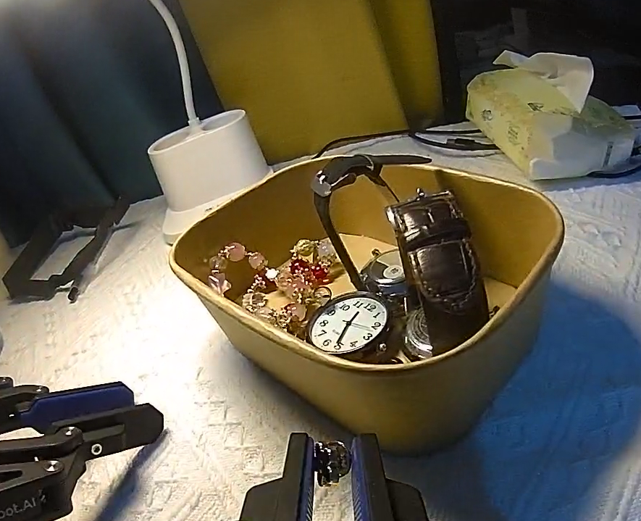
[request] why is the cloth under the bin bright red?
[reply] It isn't red, the cloth under the bin is white.
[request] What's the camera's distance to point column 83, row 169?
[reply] 44.7 centimeters
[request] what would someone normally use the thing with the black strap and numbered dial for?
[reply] telling the time
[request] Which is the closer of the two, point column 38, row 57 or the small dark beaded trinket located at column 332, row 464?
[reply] The small dark beaded trinket located at column 332, row 464
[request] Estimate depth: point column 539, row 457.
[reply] 12.6 centimeters
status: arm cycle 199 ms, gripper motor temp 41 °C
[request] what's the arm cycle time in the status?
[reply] 199 ms
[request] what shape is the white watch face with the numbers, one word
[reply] round
